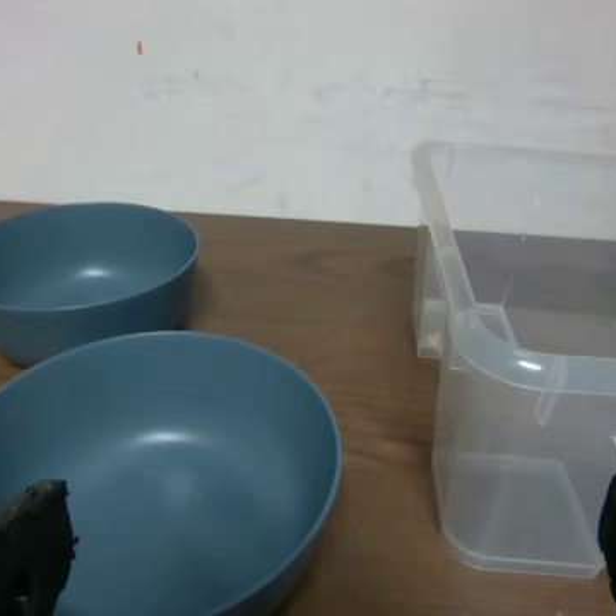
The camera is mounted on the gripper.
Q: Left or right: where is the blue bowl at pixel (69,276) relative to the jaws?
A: Left.
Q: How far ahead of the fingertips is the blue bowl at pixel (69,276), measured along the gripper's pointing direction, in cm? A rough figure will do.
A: 35 cm.
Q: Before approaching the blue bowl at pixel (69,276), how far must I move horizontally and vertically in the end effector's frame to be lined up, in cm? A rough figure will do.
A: Left by 21 cm / down by 11 cm.
